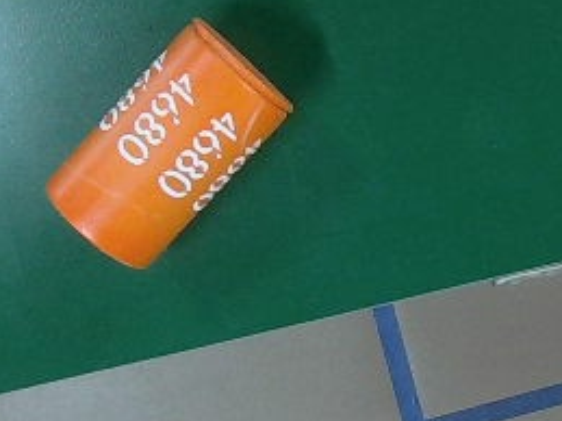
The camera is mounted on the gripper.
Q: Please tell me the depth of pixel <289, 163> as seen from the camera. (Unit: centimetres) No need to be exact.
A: approximately 39 centimetres
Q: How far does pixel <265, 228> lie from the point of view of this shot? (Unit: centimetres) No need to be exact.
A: approximately 39 centimetres
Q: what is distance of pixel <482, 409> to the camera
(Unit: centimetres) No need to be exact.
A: approximately 46 centimetres
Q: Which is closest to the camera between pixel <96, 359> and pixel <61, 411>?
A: pixel <96, 359>
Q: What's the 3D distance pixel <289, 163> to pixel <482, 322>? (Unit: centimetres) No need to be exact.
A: approximately 13 centimetres
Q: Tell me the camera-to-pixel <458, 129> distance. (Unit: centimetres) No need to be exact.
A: approximately 38 centimetres
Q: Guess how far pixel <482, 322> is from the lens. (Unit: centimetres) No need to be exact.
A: approximately 46 centimetres
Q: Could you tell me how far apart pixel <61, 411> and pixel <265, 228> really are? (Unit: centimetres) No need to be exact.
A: approximately 15 centimetres
